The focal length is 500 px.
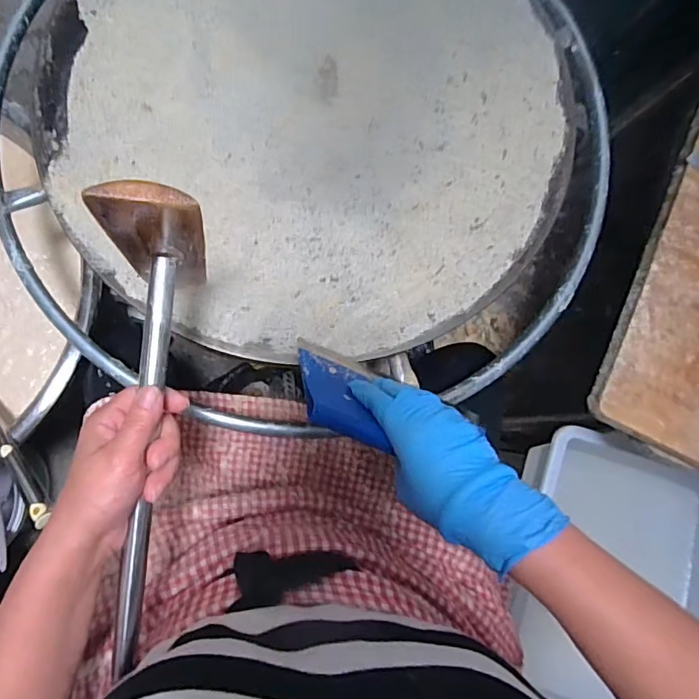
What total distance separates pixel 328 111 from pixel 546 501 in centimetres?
42.8

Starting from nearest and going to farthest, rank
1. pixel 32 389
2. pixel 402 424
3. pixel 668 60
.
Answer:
pixel 402 424, pixel 32 389, pixel 668 60

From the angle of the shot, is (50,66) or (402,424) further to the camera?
(50,66)

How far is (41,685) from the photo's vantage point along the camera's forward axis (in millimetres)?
279

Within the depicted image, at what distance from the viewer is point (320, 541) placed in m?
0.434

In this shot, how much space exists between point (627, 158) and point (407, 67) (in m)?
0.767

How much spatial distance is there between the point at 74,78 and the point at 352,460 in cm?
52.5

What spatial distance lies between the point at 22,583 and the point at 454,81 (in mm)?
620

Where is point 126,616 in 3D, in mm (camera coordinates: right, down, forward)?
(-155, 183, 322)

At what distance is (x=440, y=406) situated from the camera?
0.415 meters

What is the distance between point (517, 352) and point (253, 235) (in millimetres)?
313

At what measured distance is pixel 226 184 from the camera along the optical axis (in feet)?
1.669

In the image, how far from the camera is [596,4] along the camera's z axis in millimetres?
1001

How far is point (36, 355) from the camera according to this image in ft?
2.069

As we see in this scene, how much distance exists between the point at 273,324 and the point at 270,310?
15mm

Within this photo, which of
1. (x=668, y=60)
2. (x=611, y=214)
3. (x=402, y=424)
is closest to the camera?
(x=402, y=424)

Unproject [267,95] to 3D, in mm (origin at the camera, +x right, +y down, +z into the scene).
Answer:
(-94, -273, 533)

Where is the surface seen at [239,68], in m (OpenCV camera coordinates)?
(-0.125, -0.306, 0.534)

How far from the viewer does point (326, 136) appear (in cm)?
54.0

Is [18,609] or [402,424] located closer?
[18,609]

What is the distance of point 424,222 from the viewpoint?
1.802 feet

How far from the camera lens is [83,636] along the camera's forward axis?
30.6 cm
